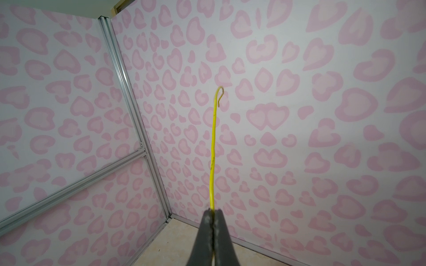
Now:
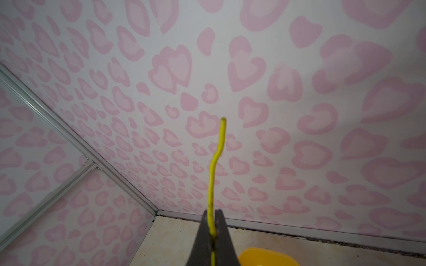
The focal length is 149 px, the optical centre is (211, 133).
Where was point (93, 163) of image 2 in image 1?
[144, 151]
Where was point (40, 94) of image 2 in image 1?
[135, 86]
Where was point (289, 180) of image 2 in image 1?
[323, 222]
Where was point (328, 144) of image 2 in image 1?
[364, 204]
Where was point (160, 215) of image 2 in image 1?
[174, 218]
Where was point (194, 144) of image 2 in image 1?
[253, 169]
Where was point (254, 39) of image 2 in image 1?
[338, 124]
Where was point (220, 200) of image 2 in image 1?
[248, 222]
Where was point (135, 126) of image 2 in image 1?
[207, 138]
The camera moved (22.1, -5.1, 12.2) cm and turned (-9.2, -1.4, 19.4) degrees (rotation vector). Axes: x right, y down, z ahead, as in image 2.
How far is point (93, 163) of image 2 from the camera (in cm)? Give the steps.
Match in image 1: (144, 151)
Lens distortion: small
Without the rotation = (144, 151) rotated by (9.2, 1.4, -19.4) degrees = (155, 147)
Disparity in x = 155 - 93 = 62 px
Pixels from centre = 155 - 211 = -56 px
Depth = (focal length × move right - pixels from centre × move ahead) / disparity = (149 × 22.1 - (-56) × 12.2) / 62 = (3292.9 - (-683.2)) / 62 = 3976.1 / 62 = 64.1 cm
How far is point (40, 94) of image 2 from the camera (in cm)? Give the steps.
Match in image 1: (135, 86)
Lens distortion: small
Without the rotation = (135, 86) rotated by (9.2, 1.4, -19.4) degrees = (120, 89)
Disparity in x = 120 - 40 = 80 px
Pixels from centre = 120 - 211 = -91 px
Depth = (focal length × move right - pixels from centre × move ahead) / disparity = (149 × 22.1 - (-91) × 12.2) / 80 = (3292.9 - (-1110.2)) / 80 = 4403.1 / 80 = 55.0 cm
